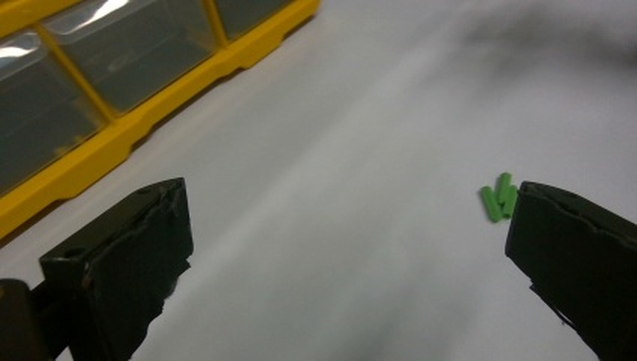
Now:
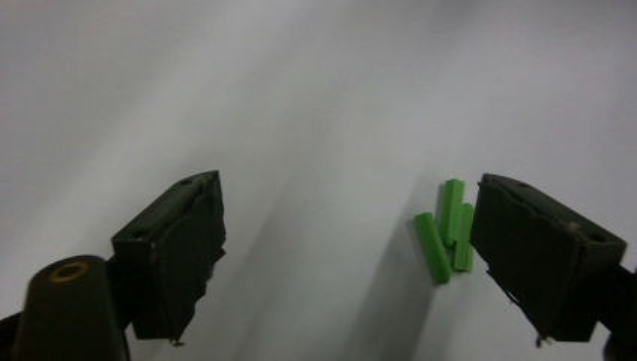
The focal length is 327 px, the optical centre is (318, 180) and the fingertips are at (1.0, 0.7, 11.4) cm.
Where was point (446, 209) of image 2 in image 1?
[499, 187]
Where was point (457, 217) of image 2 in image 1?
[506, 190]
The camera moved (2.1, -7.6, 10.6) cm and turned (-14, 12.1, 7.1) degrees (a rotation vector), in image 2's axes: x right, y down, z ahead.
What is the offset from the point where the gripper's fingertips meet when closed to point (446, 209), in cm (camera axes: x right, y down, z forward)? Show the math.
Match in image 1: (499, 187)
Lens distortion: small
With the camera's turn undone = (499, 187) rotated by (14, -12.1, -7.1) degrees = (416, 91)
Disparity in y = 91 - 209 = -118 px
Pixels from centre = 91 - 180 = -89 px
Depth = (focal length * move down - pixels from centre * move ahead) / disparity = (327 * (-7.6) - (-89) * 10.6) / (-118) = (-2485.2 - (-943.4)) / (-118) = -1541.8 / (-118) = 13.1 cm
Right of the camera = (x - centre x) * depth / focal length = (446 - 318) * 13.1 / 327 = 5.1 cm
Down from the camera = (y - centre y) * depth / focal length = (209 - 180) * 13.1 / 327 = 1.2 cm
From the fingertips = (right, down, depth) - fingertips = (5.1, 1.2, 13.1) - (1.0, 0.7, 11.4) = (4.1, 0.5, 1.7) cm
Would the fingertips close on that exact spot? no
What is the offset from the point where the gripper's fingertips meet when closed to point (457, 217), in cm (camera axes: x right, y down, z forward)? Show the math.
Match in image 1: (506, 190)
Lens distortion: small
With the camera's turn undone = (506, 190) rotated by (14, -12.1, -7.1) degrees = (422, 94)
Disparity in y = 94 - 217 = -123 px
Pixels from centre = 94 - 180 = -86 px
Depth = (focal length * move down - pixels from centre * move ahead) / disparity = (327 * (-7.6) - (-86) * 10.6) / (-123) = (-2485.2 - (-911.6)) / (-123) = -1573.6 / (-123) = 12.8 cm
Right of the camera = (x - centre x) * depth / focal length = (457 - 318) * 12.8 / 327 = 5.4 cm
Down from the camera = (y - centre y) * depth / focal length = (217 - 180) * 12.8 / 327 = 1.4 cm
From the fingertips = (right, down, depth) - fingertips = (5.4, 1.4, 12.8) - (1.0, 0.7, 11.4) = (4.4, 0.7, 1.4) cm
Would the fingertips close on that exact spot? maybe
